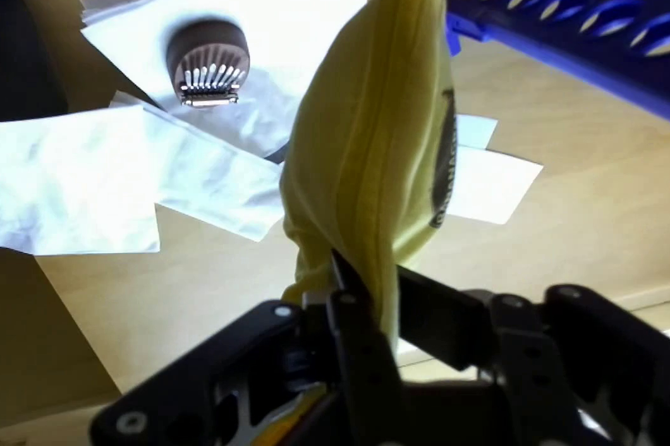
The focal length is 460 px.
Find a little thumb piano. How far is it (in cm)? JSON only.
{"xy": [209, 64], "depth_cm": 28.6}
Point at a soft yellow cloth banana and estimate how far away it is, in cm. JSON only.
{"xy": [374, 148], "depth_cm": 13.5}
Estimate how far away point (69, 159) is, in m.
0.335
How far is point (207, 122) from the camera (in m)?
0.357
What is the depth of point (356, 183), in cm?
13.7
